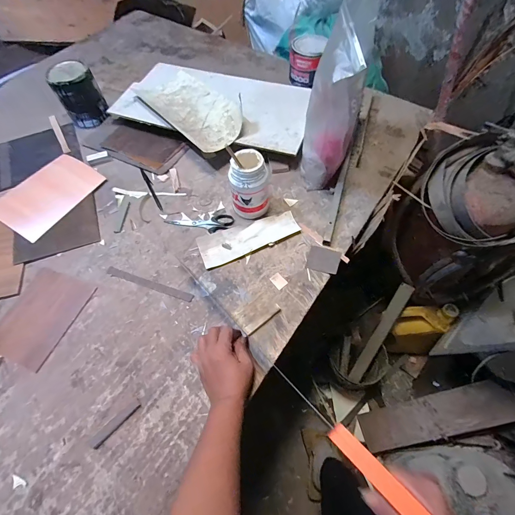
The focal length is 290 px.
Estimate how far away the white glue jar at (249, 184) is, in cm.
60.4
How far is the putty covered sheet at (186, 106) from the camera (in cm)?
76.1
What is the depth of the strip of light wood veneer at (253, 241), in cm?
62.1
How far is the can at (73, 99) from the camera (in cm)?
79.1
